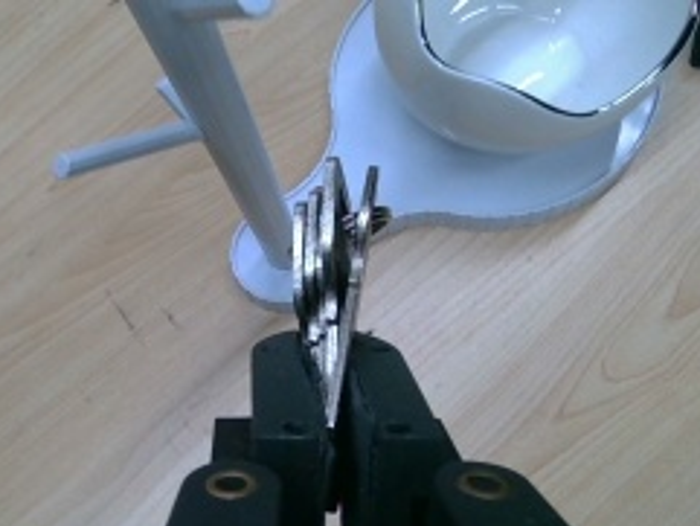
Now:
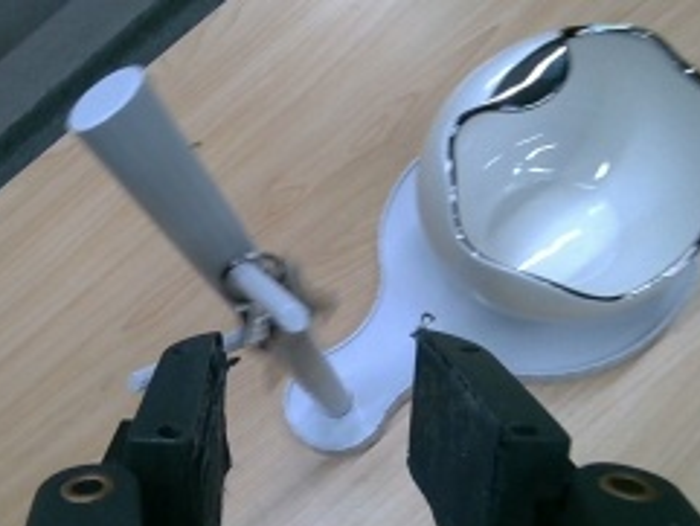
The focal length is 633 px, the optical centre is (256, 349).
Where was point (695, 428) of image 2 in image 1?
[652, 267]
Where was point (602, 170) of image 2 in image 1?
[565, 6]
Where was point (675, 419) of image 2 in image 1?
[632, 259]
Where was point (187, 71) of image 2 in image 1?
out of view
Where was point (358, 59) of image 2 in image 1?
out of view
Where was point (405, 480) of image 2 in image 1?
hidden
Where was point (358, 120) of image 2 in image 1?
out of view
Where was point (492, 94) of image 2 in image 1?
out of view
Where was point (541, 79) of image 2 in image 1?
out of view
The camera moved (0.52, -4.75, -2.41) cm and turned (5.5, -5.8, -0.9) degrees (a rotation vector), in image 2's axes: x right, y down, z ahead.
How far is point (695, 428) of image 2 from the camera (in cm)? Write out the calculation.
In image 1: (652, 267)
Lens distortion: small
Corrected for the turn = (652, 267) rotated by (-5.5, 5.8, 0.9) degrees = (745, 332)
Parallax in y = 332 - 428 = -96 px
Pixels from centre = 332 - 349 = -17 px
Depth = (focal length · move down - pixels from centre · move ahead) / parallax = (633 · (-4.75) - (-17) · (-2.41)) / (-96) = (-3006.75 - 40.97) / (-96) = -3047.72 / (-96) = 31.7 cm
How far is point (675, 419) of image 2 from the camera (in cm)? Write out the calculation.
In image 1: (632, 259)
Lens distortion: small
Corrected for the turn = (632, 259) rotated by (-5.5, 5.8, 0.9) degrees = (722, 323)
Parallax in y = 323 - 419 = -96 px
Pixels from centre = 323 - 349 = -26 px
Depth = (focal length · move down - pixels from centre · move ahead) / parallax = (633 · (-4.75) - (-26) · (-2.41)) / (-96) = (-3006.75 - 62.66) / (-96) = -3069.41 / (-96) = 32.0 cm
